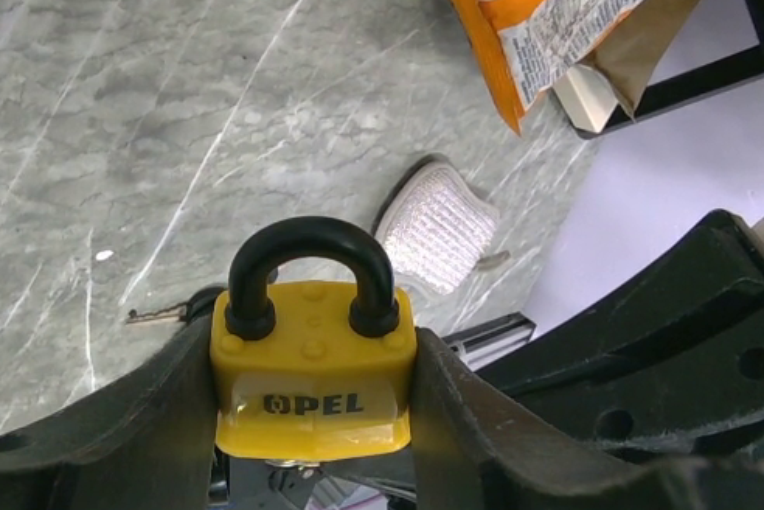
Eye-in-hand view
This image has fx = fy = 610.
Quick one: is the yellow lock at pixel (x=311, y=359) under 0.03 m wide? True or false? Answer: false
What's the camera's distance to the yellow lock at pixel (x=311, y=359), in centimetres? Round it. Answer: approximately 12 cm
